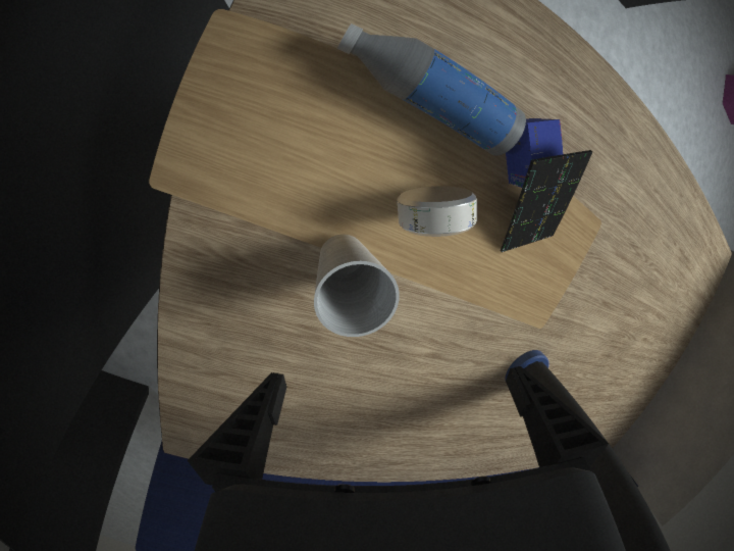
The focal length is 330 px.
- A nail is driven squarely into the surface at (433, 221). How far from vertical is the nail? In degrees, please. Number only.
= 27
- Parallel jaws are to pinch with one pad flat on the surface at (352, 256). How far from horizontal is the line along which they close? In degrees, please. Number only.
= 5
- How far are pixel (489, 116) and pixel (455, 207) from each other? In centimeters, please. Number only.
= 10.4
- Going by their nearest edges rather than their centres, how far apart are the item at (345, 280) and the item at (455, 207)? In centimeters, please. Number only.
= 4.2
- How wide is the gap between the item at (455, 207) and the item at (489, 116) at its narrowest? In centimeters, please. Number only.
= 5.2
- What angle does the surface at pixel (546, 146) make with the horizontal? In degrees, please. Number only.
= 0
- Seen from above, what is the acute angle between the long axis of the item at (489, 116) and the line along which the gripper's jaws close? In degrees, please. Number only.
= 27
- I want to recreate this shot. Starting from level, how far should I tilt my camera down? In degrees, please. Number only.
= 63
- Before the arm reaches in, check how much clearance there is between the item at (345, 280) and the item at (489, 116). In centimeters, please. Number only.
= 15.6
